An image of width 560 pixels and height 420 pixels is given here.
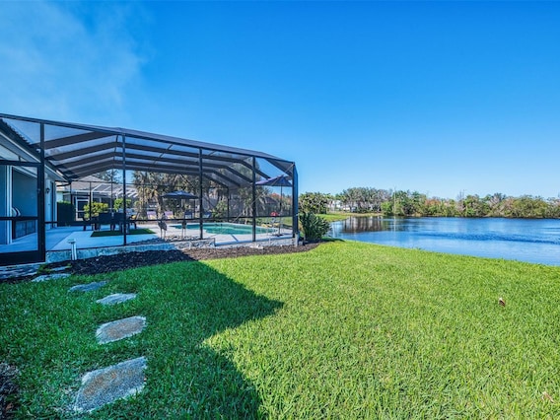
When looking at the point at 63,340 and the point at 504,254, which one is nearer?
the point at 63,340

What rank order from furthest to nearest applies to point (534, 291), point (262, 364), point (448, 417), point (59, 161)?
point (59, 161)
point (534, 291)
point (262, 364)
point (448, 417)

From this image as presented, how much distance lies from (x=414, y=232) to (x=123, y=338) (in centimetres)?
2298

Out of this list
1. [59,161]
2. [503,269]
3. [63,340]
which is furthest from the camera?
[59,161]

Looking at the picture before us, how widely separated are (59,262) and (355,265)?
255 inches

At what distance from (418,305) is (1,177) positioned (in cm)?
975

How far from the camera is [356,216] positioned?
4953 cm

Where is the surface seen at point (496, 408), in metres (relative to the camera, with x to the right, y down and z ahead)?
(1.35, 1.24, 1.54)

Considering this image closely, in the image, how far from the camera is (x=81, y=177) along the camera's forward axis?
10.8 metres

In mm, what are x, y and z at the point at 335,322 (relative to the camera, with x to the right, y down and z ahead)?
(599, 1211, 2681)

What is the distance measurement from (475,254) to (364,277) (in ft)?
32.7

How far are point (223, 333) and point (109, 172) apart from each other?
10960 mm

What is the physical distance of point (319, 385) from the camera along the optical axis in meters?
1.73

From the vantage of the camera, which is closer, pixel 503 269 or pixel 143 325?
pixel 143 325

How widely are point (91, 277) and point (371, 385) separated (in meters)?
4.78

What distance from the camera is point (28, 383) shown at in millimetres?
1784

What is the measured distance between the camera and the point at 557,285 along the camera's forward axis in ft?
14.8

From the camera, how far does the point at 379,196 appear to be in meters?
66.6

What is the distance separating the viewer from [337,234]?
62.2ft

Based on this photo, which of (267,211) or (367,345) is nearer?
(367,345)

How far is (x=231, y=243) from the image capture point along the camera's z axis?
8097mm

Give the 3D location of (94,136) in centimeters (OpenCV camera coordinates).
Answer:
(-470, -186, 645)

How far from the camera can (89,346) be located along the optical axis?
2240 millimetres
